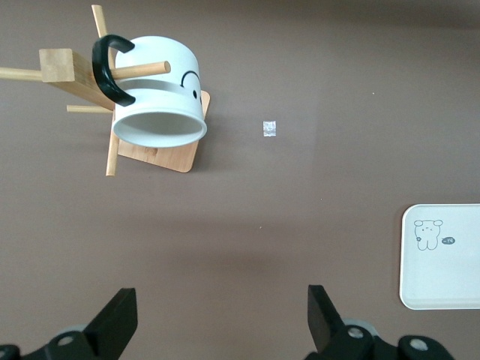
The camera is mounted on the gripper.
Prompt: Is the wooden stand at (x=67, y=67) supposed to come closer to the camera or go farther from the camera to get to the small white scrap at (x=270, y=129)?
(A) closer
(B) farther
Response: B

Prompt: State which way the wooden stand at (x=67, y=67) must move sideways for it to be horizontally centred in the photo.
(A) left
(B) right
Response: B

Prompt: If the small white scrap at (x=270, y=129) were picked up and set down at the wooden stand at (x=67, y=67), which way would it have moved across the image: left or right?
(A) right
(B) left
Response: B

